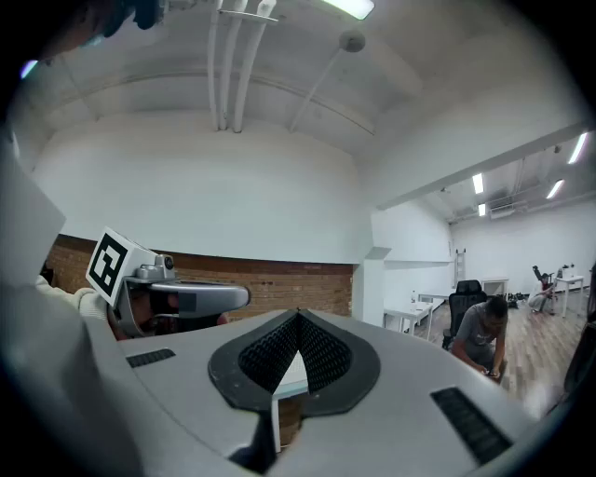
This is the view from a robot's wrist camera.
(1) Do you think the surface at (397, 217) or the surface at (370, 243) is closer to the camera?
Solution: the surface at (370, 243)
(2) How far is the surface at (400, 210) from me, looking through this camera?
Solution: about 2.25 m
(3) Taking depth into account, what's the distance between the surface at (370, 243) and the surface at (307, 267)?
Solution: about 0.78 m
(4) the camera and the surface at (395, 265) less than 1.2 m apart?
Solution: no
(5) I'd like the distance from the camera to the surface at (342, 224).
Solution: about 1.59 m
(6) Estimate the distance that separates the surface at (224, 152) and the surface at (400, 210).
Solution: about 2.86 m
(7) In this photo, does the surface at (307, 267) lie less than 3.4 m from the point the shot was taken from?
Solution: yes
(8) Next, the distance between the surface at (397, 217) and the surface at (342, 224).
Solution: about 1.35 m
